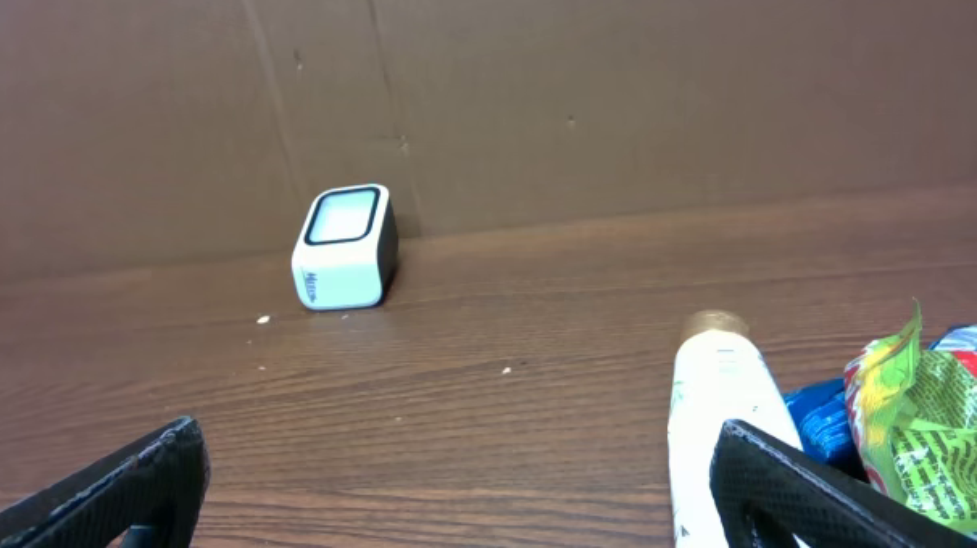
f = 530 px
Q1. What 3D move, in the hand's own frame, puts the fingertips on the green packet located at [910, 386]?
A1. Right 19.6cm, down 7.4cm and forward 11.0cm.

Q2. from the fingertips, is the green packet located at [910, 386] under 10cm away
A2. No.

